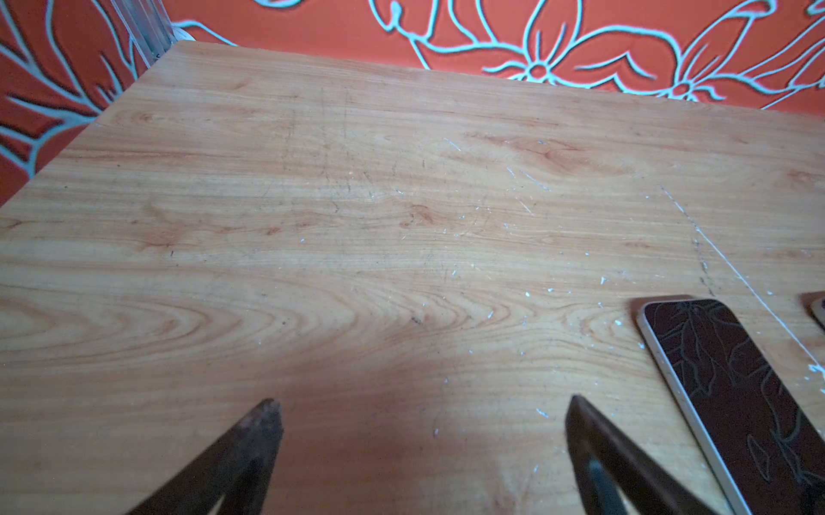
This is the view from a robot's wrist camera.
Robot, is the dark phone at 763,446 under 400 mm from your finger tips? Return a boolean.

True

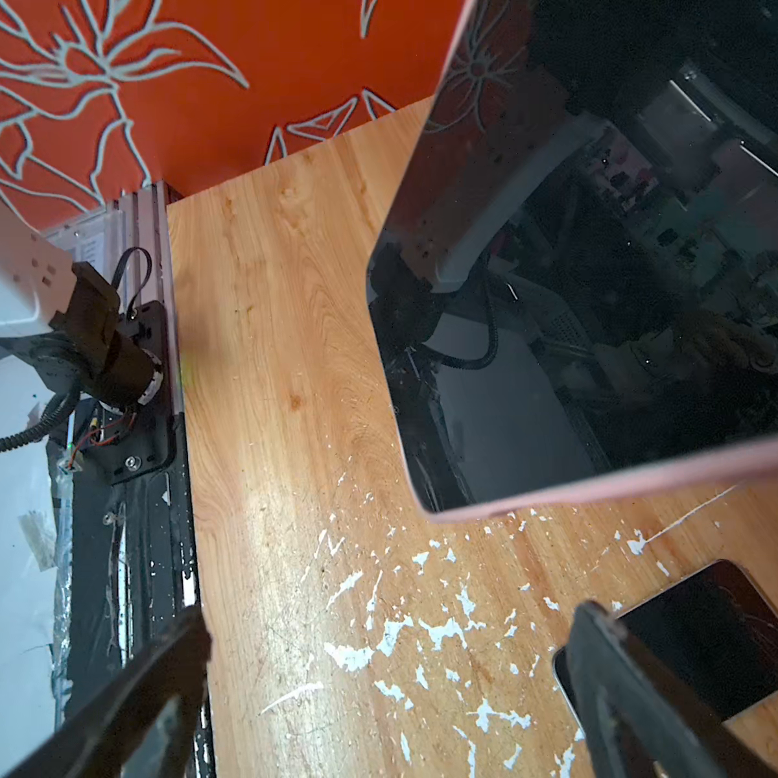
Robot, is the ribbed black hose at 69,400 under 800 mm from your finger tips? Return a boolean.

True

